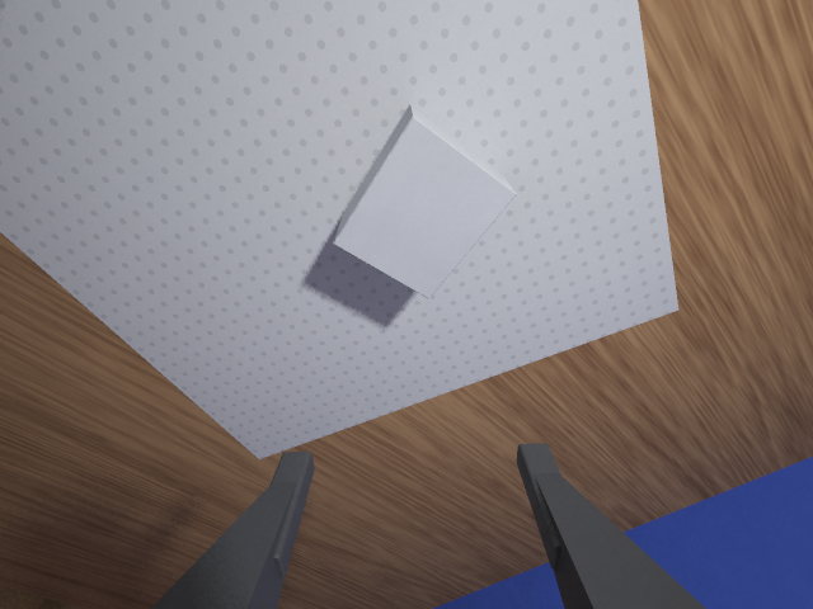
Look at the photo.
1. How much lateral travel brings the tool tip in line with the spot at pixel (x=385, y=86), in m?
Left: 0.016 metres
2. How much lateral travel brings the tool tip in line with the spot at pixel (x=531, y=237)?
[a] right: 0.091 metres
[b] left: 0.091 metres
[a]
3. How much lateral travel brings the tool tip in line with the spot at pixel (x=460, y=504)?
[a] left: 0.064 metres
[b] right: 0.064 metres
[b]
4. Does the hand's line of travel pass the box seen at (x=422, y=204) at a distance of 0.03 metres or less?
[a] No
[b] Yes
[a]
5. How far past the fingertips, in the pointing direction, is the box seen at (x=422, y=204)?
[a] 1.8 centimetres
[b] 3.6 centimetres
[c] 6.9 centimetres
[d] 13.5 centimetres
[d]
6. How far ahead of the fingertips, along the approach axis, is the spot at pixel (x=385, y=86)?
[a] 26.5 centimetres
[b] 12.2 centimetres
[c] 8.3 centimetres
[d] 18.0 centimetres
[d]
